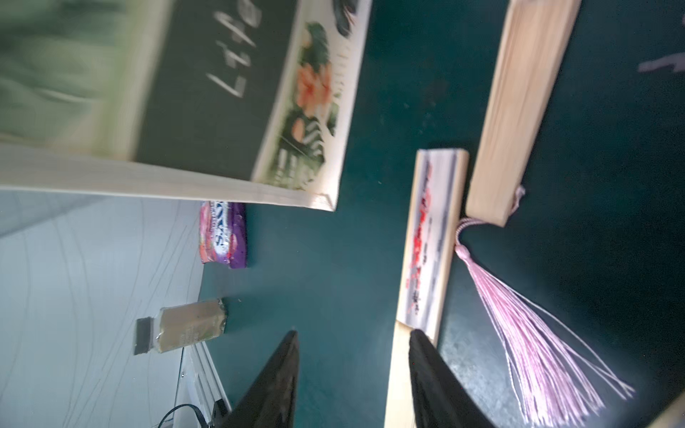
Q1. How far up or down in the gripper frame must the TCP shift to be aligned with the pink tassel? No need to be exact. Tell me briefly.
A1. A correction of 32 millimetres down.

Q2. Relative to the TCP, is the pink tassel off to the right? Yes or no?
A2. Yes.

